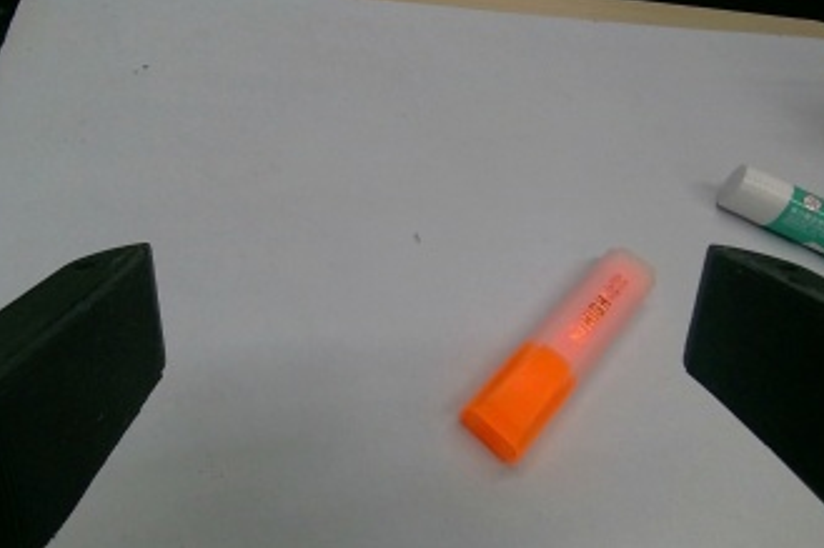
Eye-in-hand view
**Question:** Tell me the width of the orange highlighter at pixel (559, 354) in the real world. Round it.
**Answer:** Edge to edge, the orange highlighter at pixel (559, 354) spans 2 centimetres.

